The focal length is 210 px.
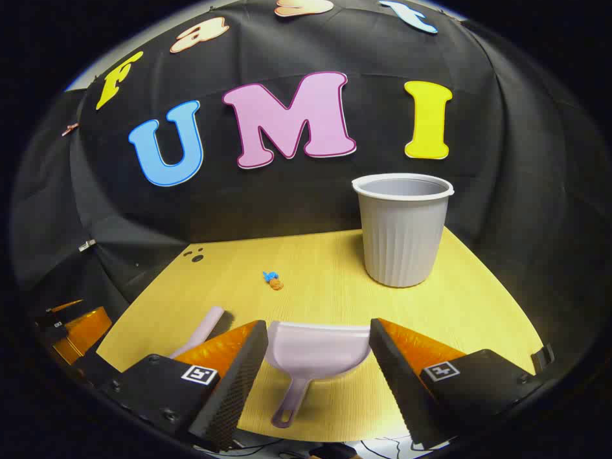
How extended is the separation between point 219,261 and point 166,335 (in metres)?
0.372

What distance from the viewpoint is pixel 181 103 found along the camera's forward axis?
459 millimetres

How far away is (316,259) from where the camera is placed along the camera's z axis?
24.63 inches

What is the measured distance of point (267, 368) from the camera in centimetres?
30.2

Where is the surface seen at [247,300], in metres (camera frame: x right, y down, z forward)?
(-0.156, 0.207, 0.497)

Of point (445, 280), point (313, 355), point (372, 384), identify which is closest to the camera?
point (372, 384)

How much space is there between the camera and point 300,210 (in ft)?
2.264

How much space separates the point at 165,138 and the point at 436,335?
3.144ft

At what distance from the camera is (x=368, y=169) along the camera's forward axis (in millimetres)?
594

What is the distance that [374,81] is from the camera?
1.395ft

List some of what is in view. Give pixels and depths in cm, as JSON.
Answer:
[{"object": "pink dustpan", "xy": [315, 358], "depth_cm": 30.9}, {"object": "ribbed grey garbage bin", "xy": [402, 232], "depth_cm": 36.3}]

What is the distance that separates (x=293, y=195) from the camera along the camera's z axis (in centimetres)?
65.7

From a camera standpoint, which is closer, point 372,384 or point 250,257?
point 372,384

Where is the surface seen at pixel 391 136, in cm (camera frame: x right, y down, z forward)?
(25.0, -31.5, 52.2)

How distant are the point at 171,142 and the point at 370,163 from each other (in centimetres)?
65.7

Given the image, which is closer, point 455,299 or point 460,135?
point 455,299

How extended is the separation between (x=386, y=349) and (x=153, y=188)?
33.24 inches

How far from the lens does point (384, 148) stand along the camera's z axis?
547 mm
